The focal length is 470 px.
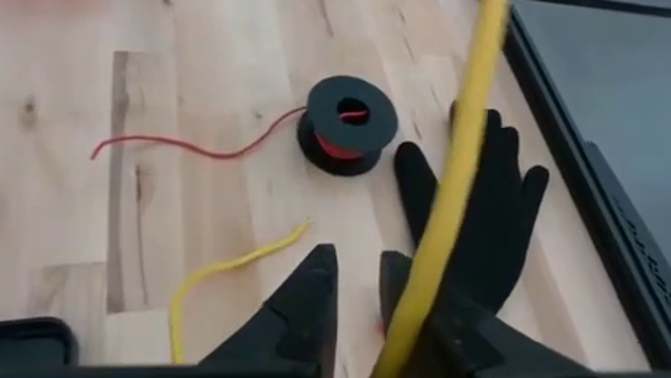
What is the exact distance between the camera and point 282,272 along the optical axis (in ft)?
0.973

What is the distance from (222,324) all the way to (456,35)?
0.352m

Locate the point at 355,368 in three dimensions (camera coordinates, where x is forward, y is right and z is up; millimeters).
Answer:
(281, 11, -107)

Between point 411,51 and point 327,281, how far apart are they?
15.16 inches

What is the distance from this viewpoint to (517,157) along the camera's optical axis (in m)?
0.388

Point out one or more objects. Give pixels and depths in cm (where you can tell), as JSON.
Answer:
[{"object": "black glove", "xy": [474, 207]}, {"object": "yellow cord", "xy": [430, 272]}, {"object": "black frame rail", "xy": [633, 258], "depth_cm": 36.4}]

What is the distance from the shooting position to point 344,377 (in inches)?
10.88

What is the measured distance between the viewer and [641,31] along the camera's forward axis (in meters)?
2.105

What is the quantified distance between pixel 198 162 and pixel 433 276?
0.265 metres

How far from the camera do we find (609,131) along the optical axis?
5.600 ft

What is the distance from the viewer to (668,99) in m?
1.912

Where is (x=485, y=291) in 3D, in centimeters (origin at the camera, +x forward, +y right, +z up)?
(32.1, 10.0, -6.9)

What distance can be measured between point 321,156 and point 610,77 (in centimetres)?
191.2

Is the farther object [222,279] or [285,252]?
[285,252]

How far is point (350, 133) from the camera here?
0.325 m

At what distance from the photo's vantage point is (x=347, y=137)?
1.057 feet

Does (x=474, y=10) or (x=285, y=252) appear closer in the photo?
(x=285, y=252)

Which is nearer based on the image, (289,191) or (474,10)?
(289,191)
